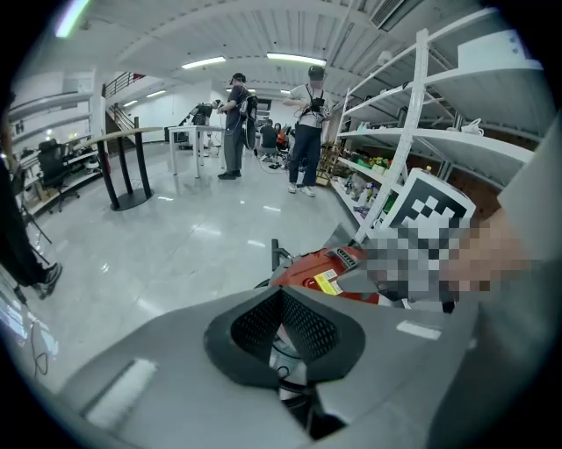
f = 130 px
> Estimate the camera's range to the vacuum located at (327, 274).
It's roughly 28.3 cm from the lens.
> Along the viewing direction, how far away is the spot at pixel (179, 188)?
I'd estimate 140.0 cm.
> Guess how far the spot at pixel (328, 174) is from the lens.
I'd estimate 242.1 cm.
> Taking depth into account, what's the distance between the vacuum located at (327, 274) and the spot at pixel (179, 188)?
It's about 184.7 cm.
> What's the camera's distance to the spot at pixel (233, 257)?
About 78.5 cm from the camera.
> Checking: how far is the spot at pixel (274, 139) from my camera right now?
Close to 324.1 cm.
> What's the range from the camera to the spot at pixel (283, 242)?
It's roughly 98.1 cm from the lens.
